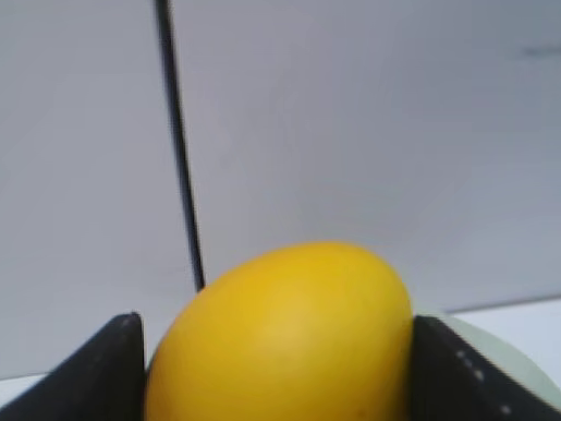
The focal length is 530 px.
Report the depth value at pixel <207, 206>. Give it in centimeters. 24.9 cm.
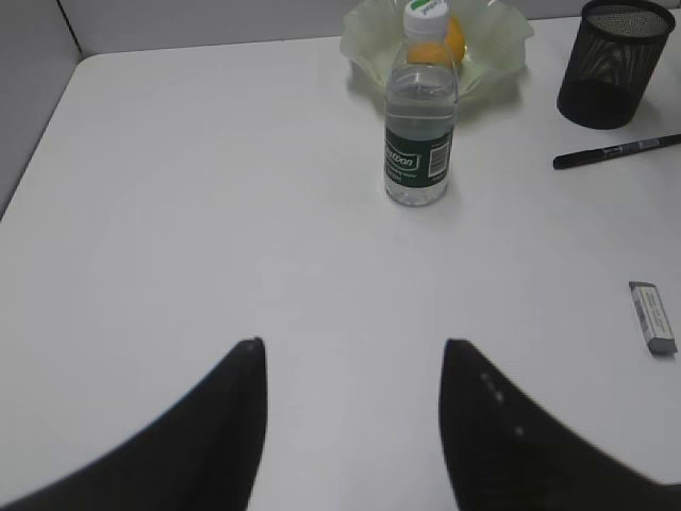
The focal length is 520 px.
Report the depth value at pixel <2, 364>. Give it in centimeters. 38.6 cm.
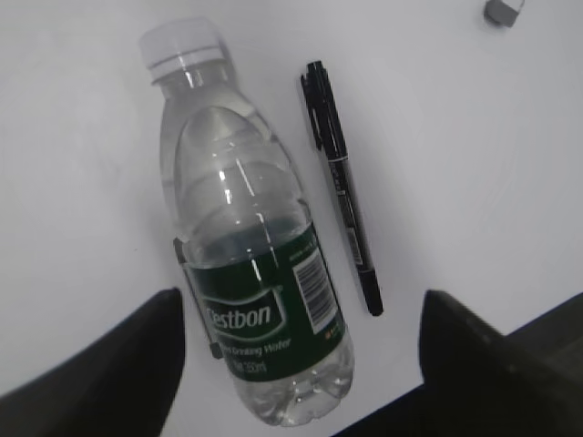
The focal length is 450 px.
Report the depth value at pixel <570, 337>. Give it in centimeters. 28.4 cm.
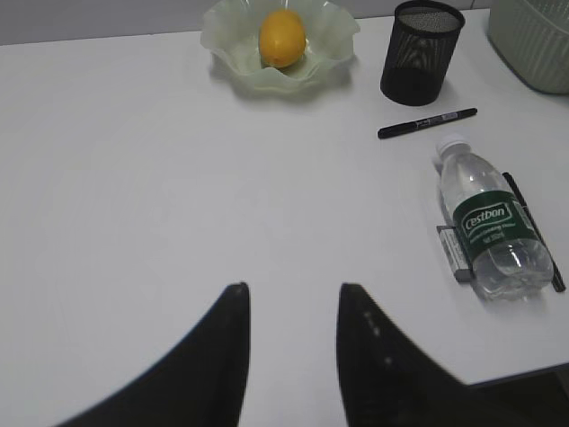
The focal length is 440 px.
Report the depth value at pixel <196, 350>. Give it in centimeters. 8.5 cm.
